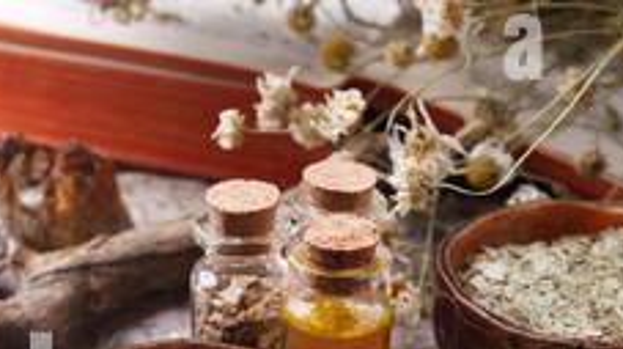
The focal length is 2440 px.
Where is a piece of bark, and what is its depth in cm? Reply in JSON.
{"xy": [67, 295], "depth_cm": 91.7}
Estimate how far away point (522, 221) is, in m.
0.88
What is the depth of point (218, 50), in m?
1.01
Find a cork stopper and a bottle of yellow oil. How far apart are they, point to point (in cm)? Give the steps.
Cork stopper: at (341, 185), depth ≈ 80.2 cm
Bottle of yellow oil: at (341, 311), depth ≈ 80.5 cm
Offset across the image ≈ 4.1 cm
Depth offset = 80.5 - 80.2 = 0.3 cm
Total distance = sqrt(offset across the image^2 + depth offset^2) = sqrt(4.1^2 + 0.3^2) = 4.1 cm
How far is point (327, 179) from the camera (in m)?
0.81
